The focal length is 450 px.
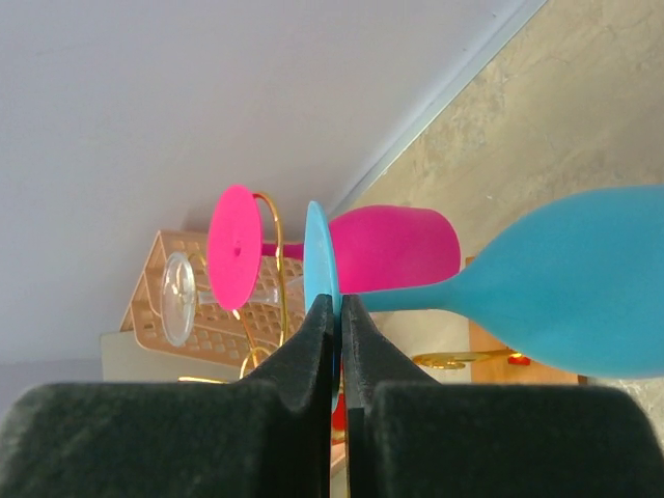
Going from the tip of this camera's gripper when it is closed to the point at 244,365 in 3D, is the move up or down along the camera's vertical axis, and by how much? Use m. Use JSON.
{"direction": "down", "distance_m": 0.172}

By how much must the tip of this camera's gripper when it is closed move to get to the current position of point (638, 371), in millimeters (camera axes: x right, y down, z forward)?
(108, 26, 7)

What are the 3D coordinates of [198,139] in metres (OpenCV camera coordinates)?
(-0.157, -0.129, 0.538)

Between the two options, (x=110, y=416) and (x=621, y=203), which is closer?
(x=110, y=416)

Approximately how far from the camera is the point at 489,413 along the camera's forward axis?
0.105 ft

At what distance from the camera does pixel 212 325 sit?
0.657 meters

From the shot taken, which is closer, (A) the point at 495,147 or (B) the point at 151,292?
(A) the point at 495,147

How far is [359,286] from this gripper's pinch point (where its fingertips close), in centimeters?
16.7

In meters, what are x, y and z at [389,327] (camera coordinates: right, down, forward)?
(0.083, 0.112, 0.642)

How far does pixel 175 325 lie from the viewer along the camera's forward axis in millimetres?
341

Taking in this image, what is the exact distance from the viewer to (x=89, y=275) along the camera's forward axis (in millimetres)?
708

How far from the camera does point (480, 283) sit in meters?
0.162

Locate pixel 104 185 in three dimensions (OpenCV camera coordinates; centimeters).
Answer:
(-27.8, -7.8, 55.6)

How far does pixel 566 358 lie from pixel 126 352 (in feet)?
2.284

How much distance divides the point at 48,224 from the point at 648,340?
64.9cm

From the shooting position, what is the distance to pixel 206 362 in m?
0.739

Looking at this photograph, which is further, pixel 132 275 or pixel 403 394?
pixel 132 275

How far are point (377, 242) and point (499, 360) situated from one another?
25.3 centimetres

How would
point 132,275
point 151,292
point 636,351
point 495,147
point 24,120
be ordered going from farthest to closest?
point 132,275, point 151,292, point 495,147, point 24,120, point 636,351

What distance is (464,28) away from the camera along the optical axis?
0.527 metres

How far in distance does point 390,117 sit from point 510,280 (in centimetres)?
49.6

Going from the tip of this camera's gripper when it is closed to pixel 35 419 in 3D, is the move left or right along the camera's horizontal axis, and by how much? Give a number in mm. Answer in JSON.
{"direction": "left", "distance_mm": 24}

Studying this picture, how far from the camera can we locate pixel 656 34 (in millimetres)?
403

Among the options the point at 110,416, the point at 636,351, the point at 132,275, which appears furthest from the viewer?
the point at 132,275

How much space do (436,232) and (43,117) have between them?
403mm

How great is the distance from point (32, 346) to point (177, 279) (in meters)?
0.695

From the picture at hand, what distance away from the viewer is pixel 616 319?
0.147 meters
